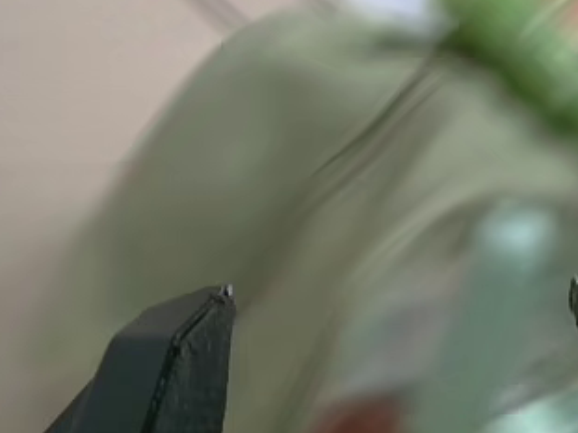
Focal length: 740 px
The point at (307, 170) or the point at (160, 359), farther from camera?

The point at (307, 170).

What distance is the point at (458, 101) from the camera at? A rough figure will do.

Approx. 170 mm.

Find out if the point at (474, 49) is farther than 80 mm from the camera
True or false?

True.

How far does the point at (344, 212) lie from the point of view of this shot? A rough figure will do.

Approx. 166 mm.

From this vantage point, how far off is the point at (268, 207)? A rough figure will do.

Approx. 183 mm.

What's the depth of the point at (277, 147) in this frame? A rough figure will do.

Approx. 182 mm.

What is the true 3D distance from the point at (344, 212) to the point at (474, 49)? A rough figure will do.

Approx. 68 mm.

